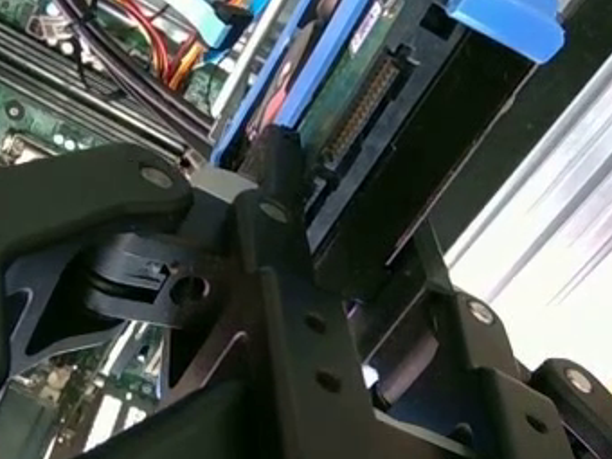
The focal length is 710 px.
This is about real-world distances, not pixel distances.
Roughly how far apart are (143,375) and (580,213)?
1.053ft

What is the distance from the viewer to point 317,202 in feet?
0.462

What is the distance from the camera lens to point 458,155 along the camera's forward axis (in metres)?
0.135

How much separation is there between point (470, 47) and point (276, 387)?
7.5cm

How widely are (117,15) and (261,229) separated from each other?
1.028 feet

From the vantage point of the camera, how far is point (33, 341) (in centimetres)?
10.0

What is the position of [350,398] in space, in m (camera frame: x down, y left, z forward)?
(0.020, -0.005, 0.082)

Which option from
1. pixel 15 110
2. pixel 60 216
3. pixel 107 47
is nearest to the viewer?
pixel 60 216

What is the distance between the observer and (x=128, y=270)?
0.112 meters

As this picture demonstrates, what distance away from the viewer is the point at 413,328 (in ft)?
0.432

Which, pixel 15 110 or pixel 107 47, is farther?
pixel 15 110

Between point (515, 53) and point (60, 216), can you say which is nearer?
point (60, 216)

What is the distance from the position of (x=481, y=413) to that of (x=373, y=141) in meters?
0.058

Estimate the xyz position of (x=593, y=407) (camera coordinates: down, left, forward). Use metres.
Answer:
(0.029, -0.046, 0.115)

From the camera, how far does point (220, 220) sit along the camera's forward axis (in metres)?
0.121

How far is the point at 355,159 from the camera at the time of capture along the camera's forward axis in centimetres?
13.9

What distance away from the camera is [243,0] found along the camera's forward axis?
1.094ft

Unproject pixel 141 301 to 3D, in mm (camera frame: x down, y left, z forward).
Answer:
(11, 26, 112)

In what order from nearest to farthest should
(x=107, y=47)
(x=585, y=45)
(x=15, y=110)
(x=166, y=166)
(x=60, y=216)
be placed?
(x=60, y=216), (x=166, y=166), (x=585, y=45), (x=107, y=47), (x=15, y=110)

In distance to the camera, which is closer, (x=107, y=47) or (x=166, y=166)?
(x=166, y=166)

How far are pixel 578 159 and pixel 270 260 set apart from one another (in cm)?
38.5

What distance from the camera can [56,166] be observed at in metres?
0.101

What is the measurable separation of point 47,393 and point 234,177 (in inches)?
15.91
